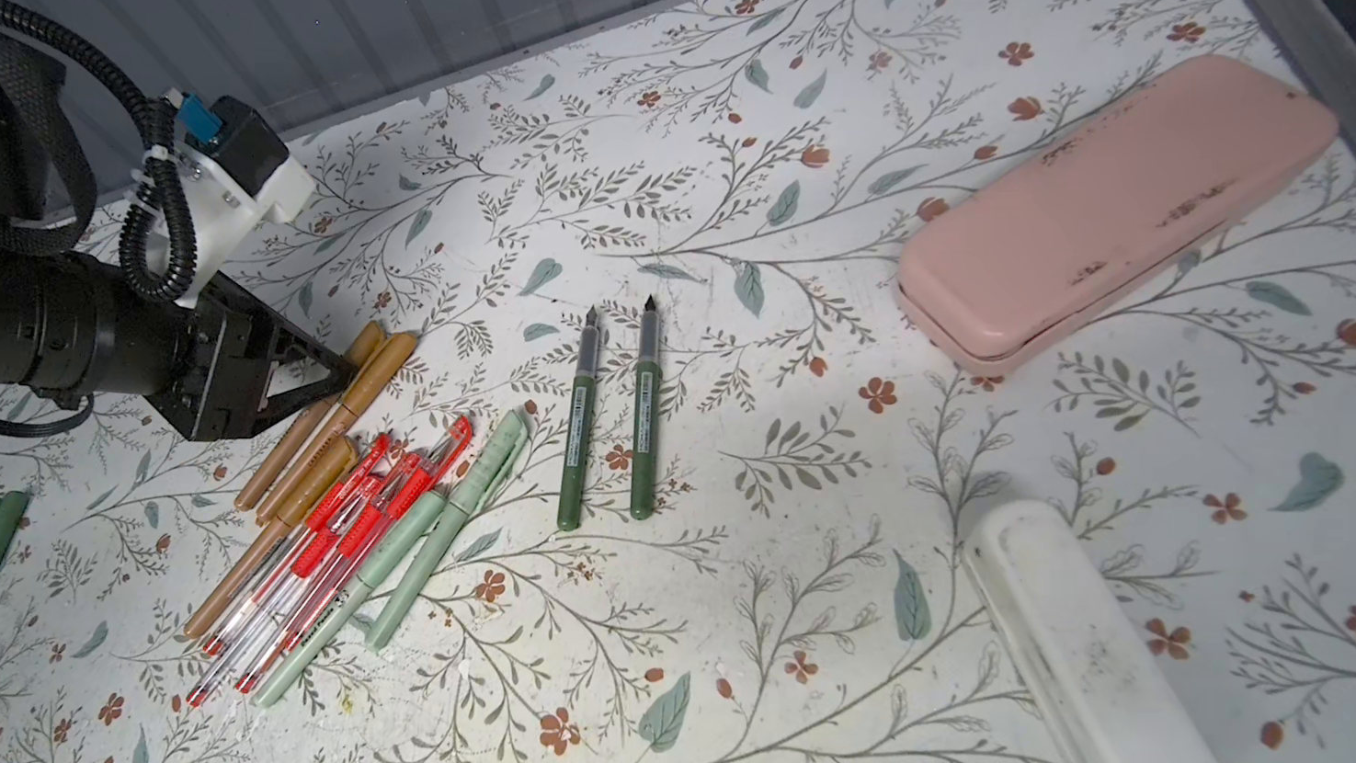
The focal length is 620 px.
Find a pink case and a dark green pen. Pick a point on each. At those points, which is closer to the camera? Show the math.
Pink case: pixel (1063, 236), depth ≈ 26.3 cm
Dark green pen: pixel (591, 332), depth ≈ 34.9 cm
Depths: 26.3 < 34.9
Closer to the camera: pink case
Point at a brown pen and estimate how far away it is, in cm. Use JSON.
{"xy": [389, 358], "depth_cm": 38.4}
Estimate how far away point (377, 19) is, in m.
0.491
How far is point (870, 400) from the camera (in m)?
0.294
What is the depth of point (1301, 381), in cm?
24.3
